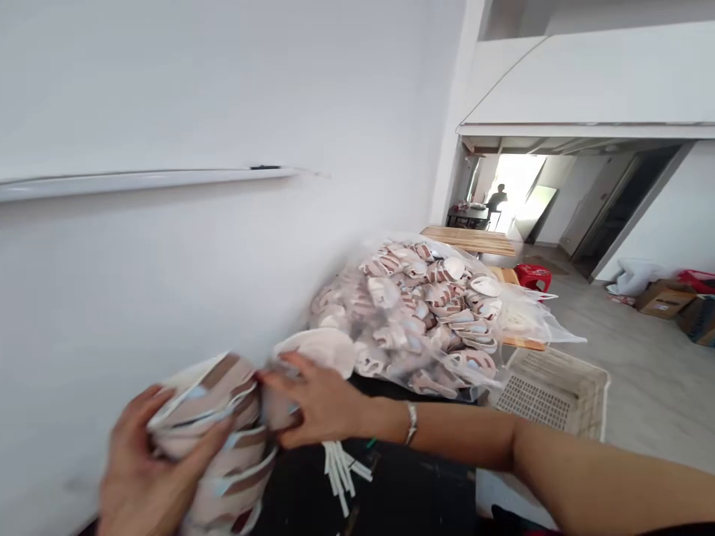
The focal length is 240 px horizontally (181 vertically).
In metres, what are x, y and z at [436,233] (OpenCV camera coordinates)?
(0.746, -0.431, 2.109)

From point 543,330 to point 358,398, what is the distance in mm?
778

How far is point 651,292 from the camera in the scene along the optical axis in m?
2.041

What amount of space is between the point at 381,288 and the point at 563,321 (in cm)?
279.0

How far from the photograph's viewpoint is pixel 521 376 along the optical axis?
132.8cm

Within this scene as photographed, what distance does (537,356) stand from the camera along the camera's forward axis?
131.0 centimetres

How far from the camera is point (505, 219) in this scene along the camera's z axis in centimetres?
683.2

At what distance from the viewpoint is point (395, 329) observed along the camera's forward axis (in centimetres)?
59.9

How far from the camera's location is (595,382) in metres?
1.117

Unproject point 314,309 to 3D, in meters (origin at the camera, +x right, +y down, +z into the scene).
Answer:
(-0.135, 0.182, 0.815)

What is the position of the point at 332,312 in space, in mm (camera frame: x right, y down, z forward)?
(-68, 174, 712)

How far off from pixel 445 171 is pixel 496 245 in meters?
1.072

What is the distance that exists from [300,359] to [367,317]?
36.6 centimetres

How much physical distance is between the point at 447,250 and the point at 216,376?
2.769 feet

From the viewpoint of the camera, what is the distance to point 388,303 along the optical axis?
65.7cm

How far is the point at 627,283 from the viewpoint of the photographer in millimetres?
2283

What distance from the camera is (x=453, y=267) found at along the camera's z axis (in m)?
0.909
